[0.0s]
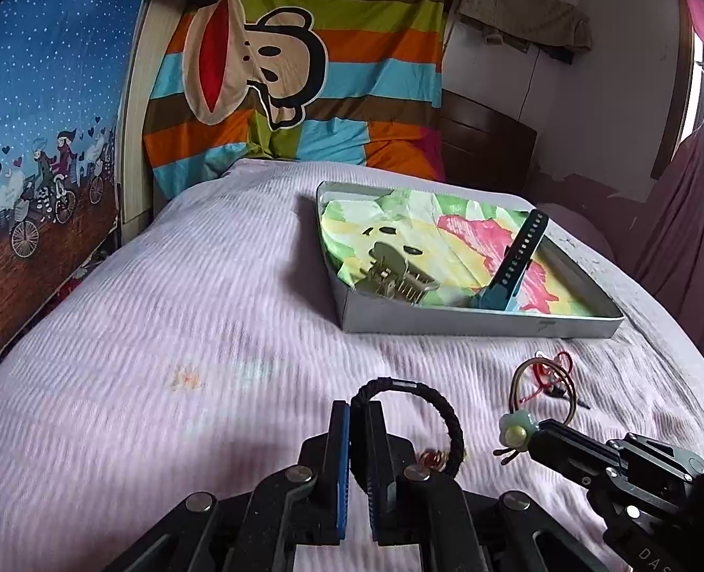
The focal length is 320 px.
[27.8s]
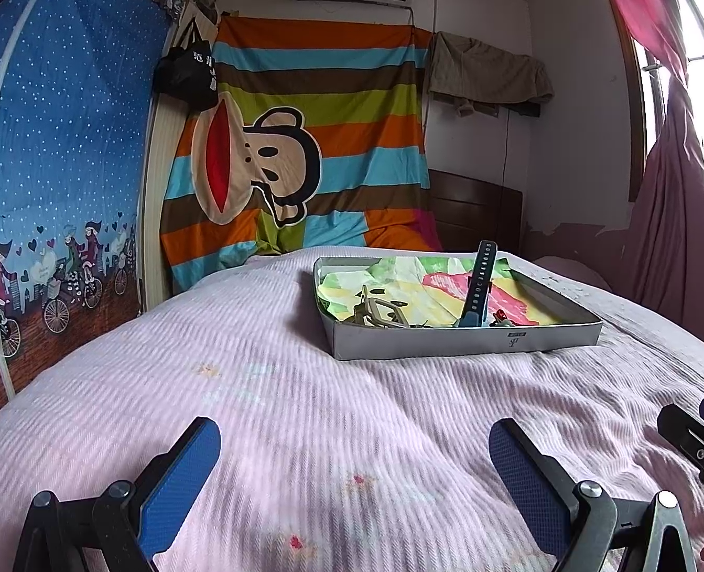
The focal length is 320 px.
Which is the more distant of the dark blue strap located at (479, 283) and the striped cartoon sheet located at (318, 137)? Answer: the striped cartoon sheet
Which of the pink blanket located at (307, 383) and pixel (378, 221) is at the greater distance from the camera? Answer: pixel (378, 221)
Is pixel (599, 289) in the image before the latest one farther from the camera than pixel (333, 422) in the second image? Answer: yes
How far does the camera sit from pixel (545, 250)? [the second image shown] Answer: 158.3 cm
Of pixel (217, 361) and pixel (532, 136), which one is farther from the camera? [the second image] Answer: pixel (532, 136)
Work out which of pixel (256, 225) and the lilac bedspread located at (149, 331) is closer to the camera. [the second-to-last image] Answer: the lilac bedspread located at (149, 331)
